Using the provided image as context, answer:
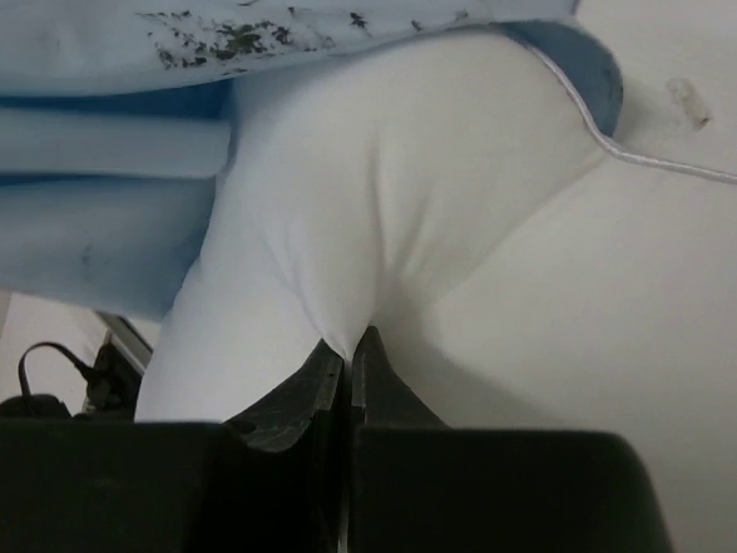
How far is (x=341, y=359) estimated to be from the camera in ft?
0.378

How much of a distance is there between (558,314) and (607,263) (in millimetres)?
37

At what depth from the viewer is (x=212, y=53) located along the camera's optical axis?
146 millimetres

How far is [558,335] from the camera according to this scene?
0.831 feet

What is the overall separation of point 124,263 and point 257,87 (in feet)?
0.281

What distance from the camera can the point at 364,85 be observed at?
0.148 metres

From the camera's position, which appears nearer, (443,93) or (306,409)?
(306,409)

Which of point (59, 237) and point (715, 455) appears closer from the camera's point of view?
point (59, 237)

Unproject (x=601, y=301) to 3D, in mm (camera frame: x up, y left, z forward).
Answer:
(-13, -121, 254)

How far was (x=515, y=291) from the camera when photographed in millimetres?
245

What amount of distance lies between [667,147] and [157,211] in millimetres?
253

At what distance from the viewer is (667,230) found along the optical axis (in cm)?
25.3

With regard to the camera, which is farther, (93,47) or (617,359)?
(617,359)

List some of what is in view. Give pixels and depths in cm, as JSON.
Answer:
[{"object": "pillow", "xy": [362, 191], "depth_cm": 14.5}, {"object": "pillowcase", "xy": [87, 203], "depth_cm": 17.2}]

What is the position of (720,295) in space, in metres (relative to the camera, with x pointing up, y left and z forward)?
(-0.010, -0.177, 0.244)

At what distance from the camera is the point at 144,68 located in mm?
146

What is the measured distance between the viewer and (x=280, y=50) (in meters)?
0.146

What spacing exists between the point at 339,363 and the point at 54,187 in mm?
125
